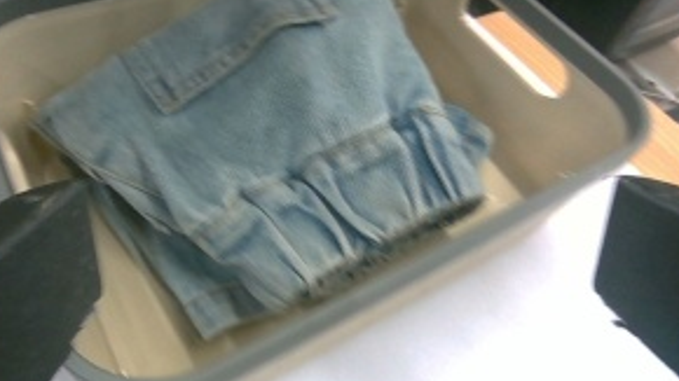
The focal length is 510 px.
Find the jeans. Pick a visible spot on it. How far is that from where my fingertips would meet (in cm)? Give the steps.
Where the fingertips would meet: at (351, 235), depth ≈ 11.2 cm
Jeans: at (282, 153), depth ≈ 22.6 cm
Forward = object depth - fingertip depth = 22.6 - 11.2 = 11.4 cm
Right of the fingertips ≈ -2.1 cm
Down from the fingertips ≈ -3.0 cm
Total distance = sqrt(forward^2 + right^2 + down^2) = sqrt(11.4^2 + (-2.1)^2 + (-3.0)^2) = 12.0 cm
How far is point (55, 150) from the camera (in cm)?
26.5
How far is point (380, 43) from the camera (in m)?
0.24
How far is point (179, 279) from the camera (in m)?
0.22
